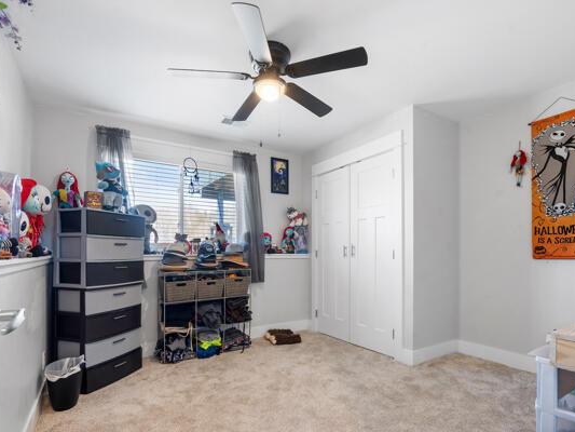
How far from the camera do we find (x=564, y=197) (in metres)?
2.70

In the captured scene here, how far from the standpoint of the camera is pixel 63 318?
2.59 metres

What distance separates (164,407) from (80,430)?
48cm

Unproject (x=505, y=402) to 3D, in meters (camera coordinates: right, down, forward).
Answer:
(1.48, 1.26, 2.32)

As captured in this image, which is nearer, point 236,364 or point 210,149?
point 236,364

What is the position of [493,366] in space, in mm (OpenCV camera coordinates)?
(1789, 1306, 2968)

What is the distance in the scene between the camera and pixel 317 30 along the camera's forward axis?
6.70 ft

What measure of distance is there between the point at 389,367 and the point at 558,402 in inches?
52.5

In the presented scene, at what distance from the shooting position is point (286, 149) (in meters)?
4.47

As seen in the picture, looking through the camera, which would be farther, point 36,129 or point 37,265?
point 36,129

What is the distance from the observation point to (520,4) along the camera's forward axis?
183 cm

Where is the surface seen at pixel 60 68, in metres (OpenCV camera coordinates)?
(-1.63, -1.06, 2.48)

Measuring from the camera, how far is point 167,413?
2225 millimetres

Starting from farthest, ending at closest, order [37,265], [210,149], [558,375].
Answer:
[210,149] → [37,265] → [558,375]

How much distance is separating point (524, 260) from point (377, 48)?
2.21 m

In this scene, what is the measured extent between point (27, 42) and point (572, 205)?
158 inches

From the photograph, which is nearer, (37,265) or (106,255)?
(37,265)

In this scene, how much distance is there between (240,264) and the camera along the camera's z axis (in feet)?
12.0

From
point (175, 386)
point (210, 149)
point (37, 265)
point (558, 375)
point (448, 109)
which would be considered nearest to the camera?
point (558, 375)

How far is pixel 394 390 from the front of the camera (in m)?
2.53

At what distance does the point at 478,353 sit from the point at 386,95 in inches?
99.1

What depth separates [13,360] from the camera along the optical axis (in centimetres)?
172

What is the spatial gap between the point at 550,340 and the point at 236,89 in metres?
2.70
